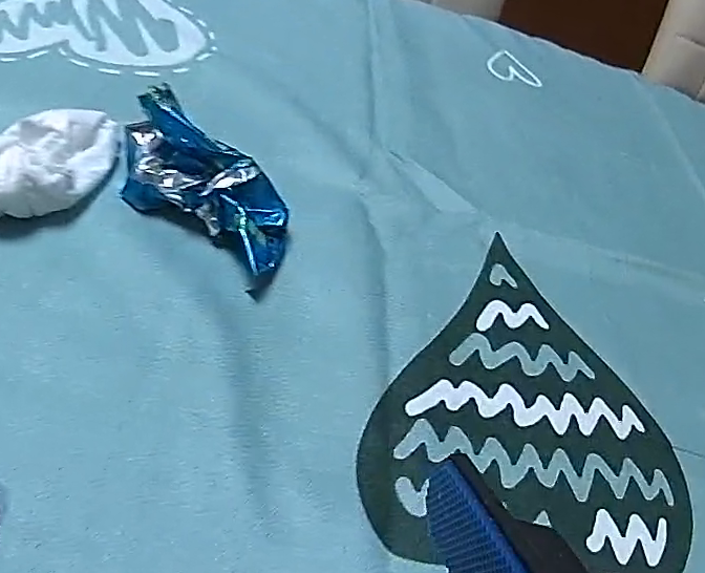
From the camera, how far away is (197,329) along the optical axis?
225 millimetres

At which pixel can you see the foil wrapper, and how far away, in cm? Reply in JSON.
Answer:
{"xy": [207, 190], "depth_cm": 24.1}

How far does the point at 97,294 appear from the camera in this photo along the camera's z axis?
0.730 ft

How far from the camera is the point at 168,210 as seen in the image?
259mm

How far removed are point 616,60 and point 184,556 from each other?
2123 millimetres

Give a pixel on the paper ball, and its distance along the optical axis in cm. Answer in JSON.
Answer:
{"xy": [34, 176], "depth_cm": 22.1}

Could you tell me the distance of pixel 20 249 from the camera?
22.6cm

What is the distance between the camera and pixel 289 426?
21.0 centimetres

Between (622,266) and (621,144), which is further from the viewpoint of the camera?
(621,144)

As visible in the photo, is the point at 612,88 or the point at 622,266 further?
the point at 612,88

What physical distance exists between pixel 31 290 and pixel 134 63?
0.170 m

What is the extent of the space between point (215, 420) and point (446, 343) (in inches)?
3.80

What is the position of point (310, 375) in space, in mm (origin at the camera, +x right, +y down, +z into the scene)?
(-15, 31, 226)

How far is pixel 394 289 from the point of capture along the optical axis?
26.4 centimetres

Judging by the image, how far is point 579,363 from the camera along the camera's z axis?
0.872 ft

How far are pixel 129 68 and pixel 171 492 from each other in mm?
240

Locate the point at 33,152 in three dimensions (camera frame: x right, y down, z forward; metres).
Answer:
(-0.122, -0.053, 0.224)

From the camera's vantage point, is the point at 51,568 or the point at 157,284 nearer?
the point at 51,568

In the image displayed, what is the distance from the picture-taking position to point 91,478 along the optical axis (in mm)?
178
